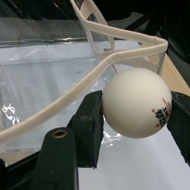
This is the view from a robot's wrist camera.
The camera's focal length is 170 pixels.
Looking through the camera, point x=114, y=54 is about 16.4 cm away.
The image puts the cream rim strap seen at x=85, y=85 at a depth of 14.2 cm.
The actual distance between the cream rim strap seen at x=85, y=85 and the white ball seen at x=136, y=103 is close to 7.3 cm.
As the crow flies, point x=70, y=143 to point x=43, y=127 is 26.0 cm.
Along the camera's viewing axis, the white ball seen at x=136, y=103 is 7.5 cm out.
Of the pair point x=74, y=100 and point x=116, y=15, the one farther out is point x=116, y=15.
